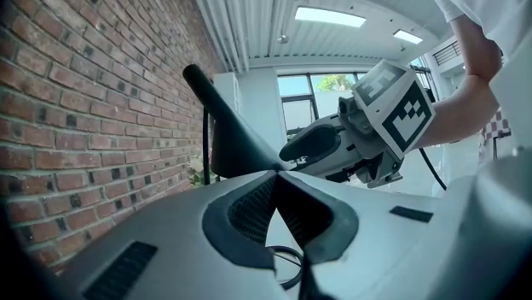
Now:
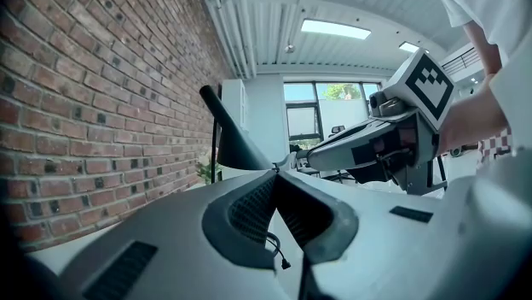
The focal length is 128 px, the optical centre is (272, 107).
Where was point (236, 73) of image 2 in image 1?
[227, 68]
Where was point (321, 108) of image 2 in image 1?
[317, 100]
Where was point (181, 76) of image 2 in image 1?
[166, 69]
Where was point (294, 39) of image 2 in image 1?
[287, 29]
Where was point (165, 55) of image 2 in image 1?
[148, 45]
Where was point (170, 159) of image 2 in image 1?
[160, 165]
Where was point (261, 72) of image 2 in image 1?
[253, 66]
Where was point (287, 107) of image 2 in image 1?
[283, 101]
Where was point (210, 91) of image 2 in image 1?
[199, 72]
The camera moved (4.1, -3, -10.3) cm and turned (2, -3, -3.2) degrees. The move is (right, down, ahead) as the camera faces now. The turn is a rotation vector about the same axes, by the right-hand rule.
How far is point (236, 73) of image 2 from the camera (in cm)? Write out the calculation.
Same point in image 1: (227, 68)
Lens distortion: small
Corrected for the turn = (227, 68) rotated by (-2, 3, 3.2) degrees = (237, 71)
Parallax in y = 71 - 73 = -2 px, too small to triangulate
Depth ≈ 294.3 cm
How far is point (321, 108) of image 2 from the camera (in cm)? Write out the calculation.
Same point in image 1: (317, 100)
Lens distortion: small
Corrected for the turn = (317, 100) rotated by (-2, 3, 3.2) degrees = (325, 107)
Parallax in x = 325 - 321 = 4 px, too small to triangulate
Depth ≈ 336.4 cm
